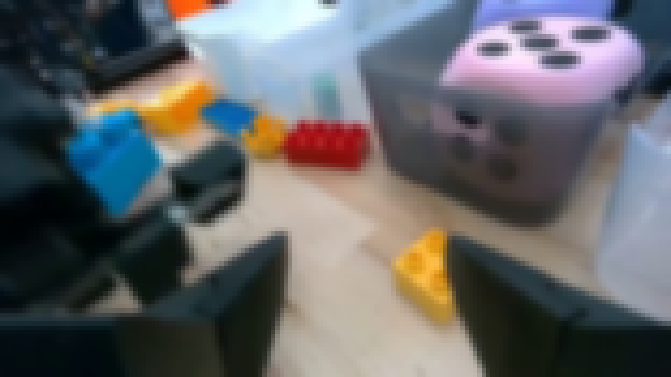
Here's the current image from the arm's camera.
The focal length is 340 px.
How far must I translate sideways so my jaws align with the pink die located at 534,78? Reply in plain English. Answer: 8.0 centimetres right, more or less.
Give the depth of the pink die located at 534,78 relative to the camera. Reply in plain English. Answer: The pink die located at 534,78 sits about 15.4 centimetres away.
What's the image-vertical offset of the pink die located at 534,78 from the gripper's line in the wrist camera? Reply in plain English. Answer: Approximately 4.9 centimetres up.
